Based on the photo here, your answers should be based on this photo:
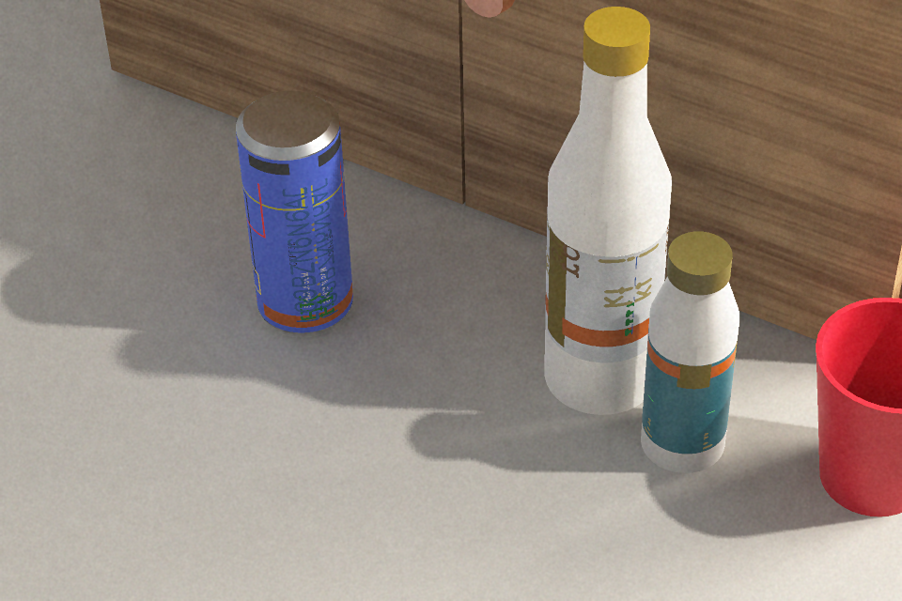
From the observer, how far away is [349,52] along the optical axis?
114.0 centimetres

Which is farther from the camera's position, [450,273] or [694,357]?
[450,273]

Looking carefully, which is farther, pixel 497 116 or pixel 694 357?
pixel 497 116

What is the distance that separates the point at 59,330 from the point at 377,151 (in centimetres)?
21.3

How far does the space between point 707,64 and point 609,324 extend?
0.454 feet

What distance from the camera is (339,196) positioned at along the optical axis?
1050 mm

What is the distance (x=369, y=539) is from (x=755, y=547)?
0.626 feet

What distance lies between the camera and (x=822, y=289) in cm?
106.4

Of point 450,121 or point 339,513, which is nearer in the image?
point 339,513

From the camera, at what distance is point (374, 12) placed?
3.638 feet

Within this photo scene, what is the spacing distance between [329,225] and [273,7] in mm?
164

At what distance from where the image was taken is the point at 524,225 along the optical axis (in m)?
1.156

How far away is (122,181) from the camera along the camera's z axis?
119.7cm

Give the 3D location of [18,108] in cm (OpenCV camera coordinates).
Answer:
(-26.7, -11.8, 124.7)

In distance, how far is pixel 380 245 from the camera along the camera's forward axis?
115.4 centimetres

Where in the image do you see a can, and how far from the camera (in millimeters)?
(296,210), 1036 millimeters

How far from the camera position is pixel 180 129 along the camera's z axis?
1230 millimetres

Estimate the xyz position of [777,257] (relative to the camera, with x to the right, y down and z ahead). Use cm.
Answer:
(17.2, -2.3, 106.6)
